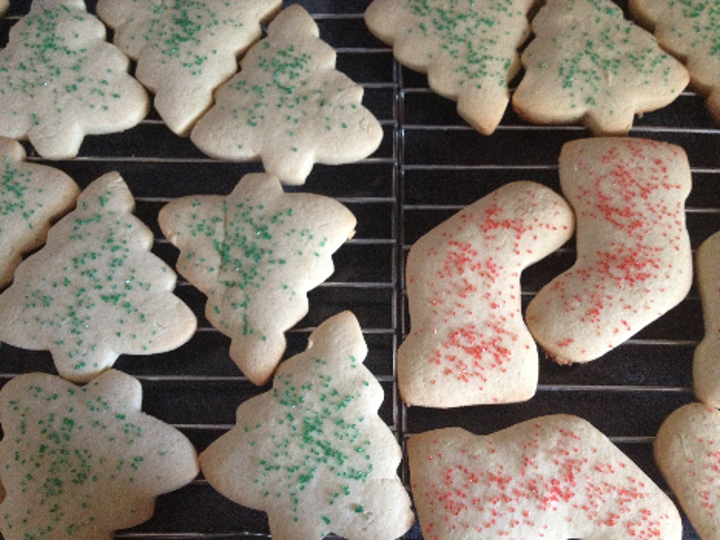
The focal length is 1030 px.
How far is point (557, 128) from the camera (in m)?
0.412
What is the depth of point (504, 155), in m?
0.411
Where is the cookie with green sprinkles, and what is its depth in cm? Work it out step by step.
Position in the image: (256, 261)
Edge pixels: (252, 381), (259, 175)
Apparent span = √((259 − 252)² + (381 − 175)²) = 206 px
True span ≈ 7.6 cm
Distance = focal length × true span ÷ apparent span = 1030 × 7.6 ÷ 206 = 38.0 cm
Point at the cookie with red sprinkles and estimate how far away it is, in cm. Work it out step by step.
Position in the image: (617, 246)
Edge pixels: (582, 361), (649, 141)
Apparent span = √((649 − 582)² + (361 − 141)²) = 230 px
True span ≈ 8.5 cm
Distance = focal length × true span ÷ apparent span = 1030 × 8.5 ÷ 230 = 38.1 cm
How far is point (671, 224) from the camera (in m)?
0.380
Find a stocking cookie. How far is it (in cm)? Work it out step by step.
Position in the image: (478, 300)
Edge pixels: (438, 406), (521, 182)
Apparent span = √((521 − 438)² + (406 − 182)²) = 239 px
True span ≈ 8.7 cm
Distance = focal length × true span ÷ apparent span = 1030 × 8.7 ÷ 239 = 37.5 cm
